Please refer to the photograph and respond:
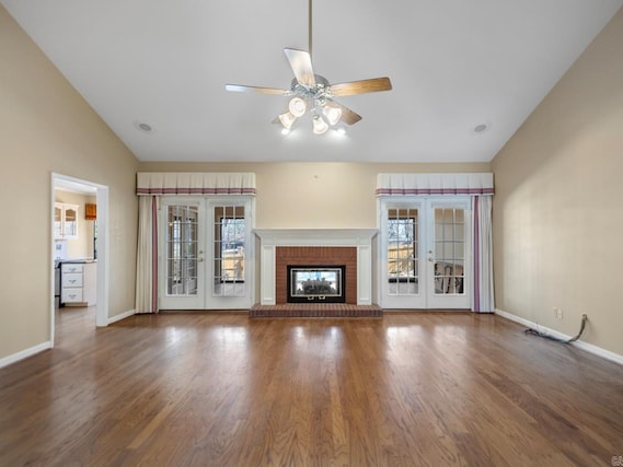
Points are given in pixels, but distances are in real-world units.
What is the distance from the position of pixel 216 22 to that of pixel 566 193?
14.8ft

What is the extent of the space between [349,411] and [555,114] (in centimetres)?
435

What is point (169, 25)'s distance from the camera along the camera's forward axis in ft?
11.4

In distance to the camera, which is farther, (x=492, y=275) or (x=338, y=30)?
(x=492, y=275)

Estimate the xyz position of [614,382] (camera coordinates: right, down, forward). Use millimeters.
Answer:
(2648, 1300, 2785)

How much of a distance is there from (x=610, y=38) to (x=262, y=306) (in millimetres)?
5513

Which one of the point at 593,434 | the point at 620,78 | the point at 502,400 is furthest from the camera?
the point at 620,78

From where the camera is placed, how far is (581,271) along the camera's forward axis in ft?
12.1

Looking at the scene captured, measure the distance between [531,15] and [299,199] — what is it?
150 inches

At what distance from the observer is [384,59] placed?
150 inches

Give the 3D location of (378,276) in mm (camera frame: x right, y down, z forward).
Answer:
(1172, 748, 5650)

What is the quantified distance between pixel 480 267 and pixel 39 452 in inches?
227

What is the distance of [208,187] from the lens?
5.59m

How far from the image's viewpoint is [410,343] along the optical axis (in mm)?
3870

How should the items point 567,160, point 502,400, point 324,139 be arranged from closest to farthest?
point 502,400 → point 567,160 → point 324,139

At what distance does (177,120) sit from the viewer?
4.77 m

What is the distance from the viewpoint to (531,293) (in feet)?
15.1

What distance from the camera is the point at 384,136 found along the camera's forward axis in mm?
5049

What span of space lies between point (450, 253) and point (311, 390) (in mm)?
4012

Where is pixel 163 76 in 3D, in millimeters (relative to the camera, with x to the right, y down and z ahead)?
(-1821, -1944, 4024)

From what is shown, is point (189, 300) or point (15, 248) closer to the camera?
point (15, 248)

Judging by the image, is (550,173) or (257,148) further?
(257,148)

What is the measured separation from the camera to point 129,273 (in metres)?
5.44
